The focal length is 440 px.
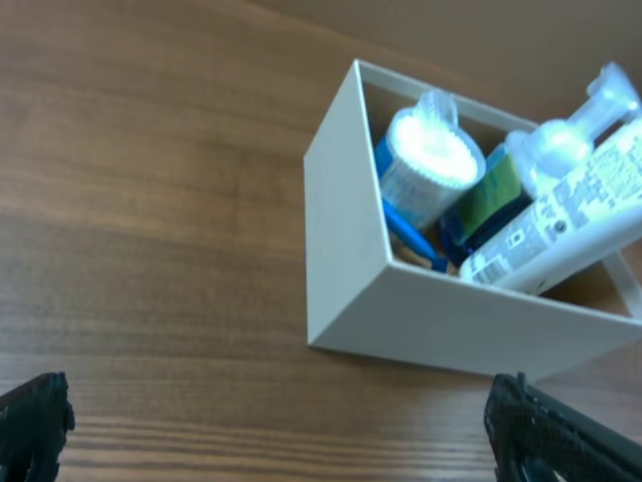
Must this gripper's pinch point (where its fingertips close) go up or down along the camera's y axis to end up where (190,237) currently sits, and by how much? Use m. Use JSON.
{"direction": "up", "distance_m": 0.036}

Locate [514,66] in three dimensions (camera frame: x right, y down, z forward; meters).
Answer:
(0.283, -0.258, 0.665)

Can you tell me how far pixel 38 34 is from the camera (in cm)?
35.8

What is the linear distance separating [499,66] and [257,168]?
0.474 metres

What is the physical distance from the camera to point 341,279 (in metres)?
0.259

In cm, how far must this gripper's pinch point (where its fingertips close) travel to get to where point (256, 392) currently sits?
17.2

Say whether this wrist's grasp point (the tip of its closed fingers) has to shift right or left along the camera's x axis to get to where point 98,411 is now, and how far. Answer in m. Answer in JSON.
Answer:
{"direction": "left", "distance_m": 0.106}

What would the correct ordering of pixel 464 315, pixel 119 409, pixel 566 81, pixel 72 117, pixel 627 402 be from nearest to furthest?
pixel 119 409 < pixel 464 315 < pixel 72 117 < pixel 627 402 < pixel 566 81

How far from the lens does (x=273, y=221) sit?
33.9cm

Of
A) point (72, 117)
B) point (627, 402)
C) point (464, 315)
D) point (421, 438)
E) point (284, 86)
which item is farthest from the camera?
point (284, 86)

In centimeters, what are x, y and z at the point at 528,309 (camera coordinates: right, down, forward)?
(11.3, 3.8, 24.8)

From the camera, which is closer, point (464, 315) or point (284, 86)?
point (464, 315)

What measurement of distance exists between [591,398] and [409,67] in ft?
1.444

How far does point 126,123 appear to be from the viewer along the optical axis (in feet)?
1.107

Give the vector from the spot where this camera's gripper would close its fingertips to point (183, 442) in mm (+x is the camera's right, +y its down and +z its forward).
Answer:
(-63, 73, 128)

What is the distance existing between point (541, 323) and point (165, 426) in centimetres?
21.9

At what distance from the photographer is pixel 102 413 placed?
21.4 centimetres

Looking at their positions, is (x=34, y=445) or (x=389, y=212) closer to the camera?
(x=34, y=445)

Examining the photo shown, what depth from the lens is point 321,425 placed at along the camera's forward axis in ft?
0.854

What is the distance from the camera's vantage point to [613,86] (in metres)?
0.294

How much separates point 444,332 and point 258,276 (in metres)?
0.127

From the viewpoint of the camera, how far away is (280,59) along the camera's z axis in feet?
1.594

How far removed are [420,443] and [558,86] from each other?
63.9cm

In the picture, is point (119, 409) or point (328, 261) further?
point (328, 261)

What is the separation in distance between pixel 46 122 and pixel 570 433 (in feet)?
1.180

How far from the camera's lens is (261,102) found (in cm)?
42.5

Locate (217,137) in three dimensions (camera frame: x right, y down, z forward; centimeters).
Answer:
(-9.0, -9.0, 37.0)
